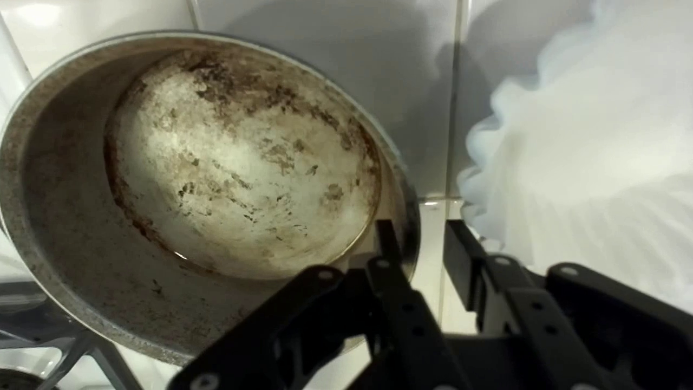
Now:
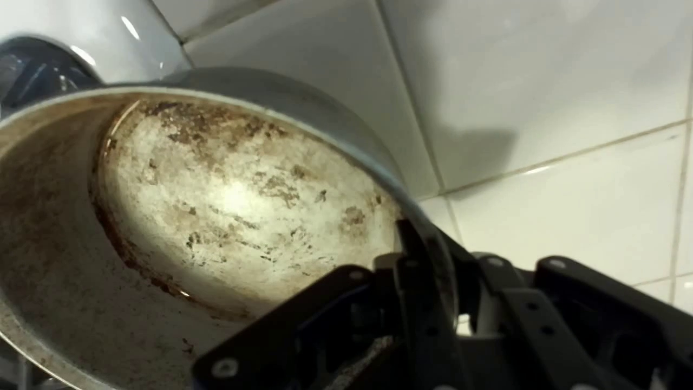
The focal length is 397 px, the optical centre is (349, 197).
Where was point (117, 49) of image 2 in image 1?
out of view
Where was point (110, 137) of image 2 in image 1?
moved
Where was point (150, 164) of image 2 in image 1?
moved
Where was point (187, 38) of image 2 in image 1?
out of view
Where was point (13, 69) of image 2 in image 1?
out of view
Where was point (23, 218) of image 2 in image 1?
moved
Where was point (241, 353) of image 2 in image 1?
on the gripper
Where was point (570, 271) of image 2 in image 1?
on the gripper
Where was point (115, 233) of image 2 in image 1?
moved
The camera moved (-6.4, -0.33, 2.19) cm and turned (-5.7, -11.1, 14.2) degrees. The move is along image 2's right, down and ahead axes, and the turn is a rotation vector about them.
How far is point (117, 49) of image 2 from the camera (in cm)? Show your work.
Match in image 1: out of view, so can't triangulate
Depth by eye ≈ 16.2 cm
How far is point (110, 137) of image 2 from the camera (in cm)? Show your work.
Match in image 1: it moved, so can't triangulate
Depth by eye ≈ 15.3 cm
